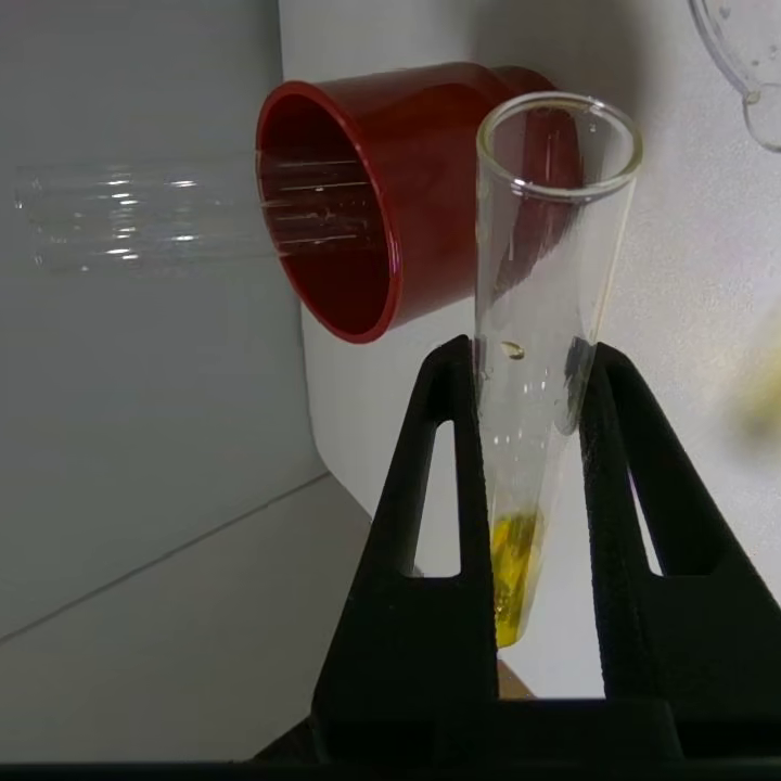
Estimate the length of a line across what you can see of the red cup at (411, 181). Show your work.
Actual size ≈ 7.6 cm
Edges: (399, 71), (426, 312)
Size in pixels = √((426 - 399)² + (312 - 71)²) = 243 px
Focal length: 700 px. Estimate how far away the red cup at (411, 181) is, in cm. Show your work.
Distance from the camera = focal length × actual size / size in pixels = 700 × 7.6 / 243 = 21.9 cm
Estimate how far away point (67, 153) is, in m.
0.347
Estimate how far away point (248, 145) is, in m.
0.409
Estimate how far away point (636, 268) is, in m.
0.251
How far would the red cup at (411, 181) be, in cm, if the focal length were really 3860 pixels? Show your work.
Distance from the camera = focal length × actual size / size in pixels = 3860 × 7.6 / 243 = 120.7 cm
